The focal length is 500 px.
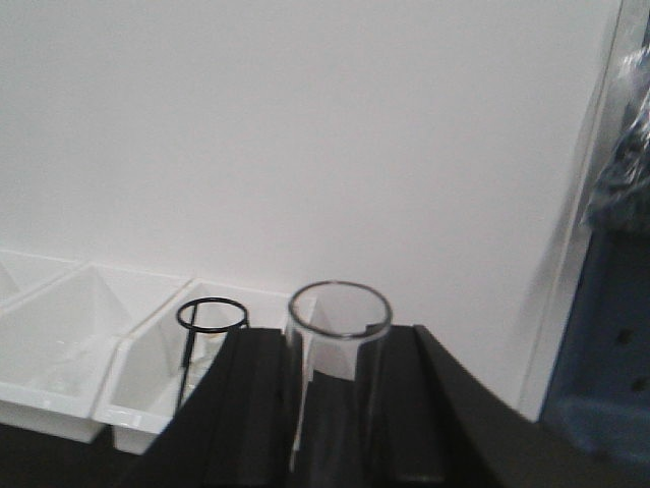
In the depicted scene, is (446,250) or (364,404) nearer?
(364,404)

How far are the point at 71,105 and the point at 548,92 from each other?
23.11 inches

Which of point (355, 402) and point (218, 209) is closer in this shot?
point (355, 402)

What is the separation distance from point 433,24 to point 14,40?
526 millimetres

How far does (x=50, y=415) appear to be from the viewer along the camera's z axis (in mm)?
530

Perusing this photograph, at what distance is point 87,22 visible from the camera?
61.7 cm

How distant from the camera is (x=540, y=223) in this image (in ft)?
1.987

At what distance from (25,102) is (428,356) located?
28.76 inches

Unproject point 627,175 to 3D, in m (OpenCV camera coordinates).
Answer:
(0.294, -0.067, 0.493)

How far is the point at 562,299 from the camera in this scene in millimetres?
614

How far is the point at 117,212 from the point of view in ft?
2.267

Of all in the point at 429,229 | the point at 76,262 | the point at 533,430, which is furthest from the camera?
the point at 76,262

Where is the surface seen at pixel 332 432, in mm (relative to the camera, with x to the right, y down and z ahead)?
(1, 37, 101)

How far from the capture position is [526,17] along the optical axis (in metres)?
0.541

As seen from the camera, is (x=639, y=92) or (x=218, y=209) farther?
(x=218, y=209)

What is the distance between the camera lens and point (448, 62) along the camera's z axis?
1.860 feet

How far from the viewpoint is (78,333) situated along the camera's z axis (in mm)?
690

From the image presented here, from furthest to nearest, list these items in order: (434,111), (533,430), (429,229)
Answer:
1. (429,229)
2. (434,111)
3. (533,430)

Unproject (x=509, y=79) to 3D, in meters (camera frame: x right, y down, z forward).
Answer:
(0.207, -0.184, 0.563)

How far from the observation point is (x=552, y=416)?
2.055 ft

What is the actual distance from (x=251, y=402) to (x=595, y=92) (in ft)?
1.940

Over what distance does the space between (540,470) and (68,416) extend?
563 mm

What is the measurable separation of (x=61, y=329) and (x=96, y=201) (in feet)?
0.572
